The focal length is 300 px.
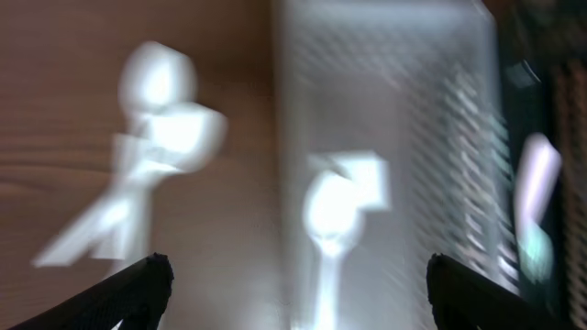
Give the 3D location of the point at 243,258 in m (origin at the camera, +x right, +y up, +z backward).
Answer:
(-0.043, -0.077, -0.249)

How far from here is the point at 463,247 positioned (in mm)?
273

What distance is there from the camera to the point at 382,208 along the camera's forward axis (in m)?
0.26

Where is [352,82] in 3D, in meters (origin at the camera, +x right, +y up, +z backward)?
(0.051, 0.074, -0.264)

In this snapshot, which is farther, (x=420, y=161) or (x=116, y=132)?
(x=420, y=161)

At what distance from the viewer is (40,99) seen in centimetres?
23.2

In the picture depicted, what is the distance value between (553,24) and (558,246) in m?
0.20

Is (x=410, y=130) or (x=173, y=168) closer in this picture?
(x=173, y=168)

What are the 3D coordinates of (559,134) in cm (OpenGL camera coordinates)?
(22.7, 2.7, -25.4)

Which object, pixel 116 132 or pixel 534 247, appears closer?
pixel 116 132

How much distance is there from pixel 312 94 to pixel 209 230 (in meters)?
0.14

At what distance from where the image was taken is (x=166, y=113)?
0.24 metres

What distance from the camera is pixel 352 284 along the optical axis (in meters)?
0.26

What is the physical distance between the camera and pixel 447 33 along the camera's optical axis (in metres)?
0.28

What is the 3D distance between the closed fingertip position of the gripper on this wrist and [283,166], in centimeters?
16.4

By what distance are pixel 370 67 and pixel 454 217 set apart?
158 millimetres

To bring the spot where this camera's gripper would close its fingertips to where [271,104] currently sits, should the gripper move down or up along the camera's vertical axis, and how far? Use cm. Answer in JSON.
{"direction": "up", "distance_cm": 8.6}

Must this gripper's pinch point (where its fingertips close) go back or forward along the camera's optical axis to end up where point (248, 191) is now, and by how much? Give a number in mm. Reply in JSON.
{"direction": "forward", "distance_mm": 155}

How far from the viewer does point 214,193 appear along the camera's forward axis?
0.25m

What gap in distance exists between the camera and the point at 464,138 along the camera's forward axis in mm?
277

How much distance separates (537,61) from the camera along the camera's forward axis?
0.26 metres

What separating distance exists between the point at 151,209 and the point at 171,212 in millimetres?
15

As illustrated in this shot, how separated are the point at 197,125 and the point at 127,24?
0.332 ft

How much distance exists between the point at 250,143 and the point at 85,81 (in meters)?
0.14

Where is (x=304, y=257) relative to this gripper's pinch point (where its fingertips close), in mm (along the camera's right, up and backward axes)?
(9, -44, -160)
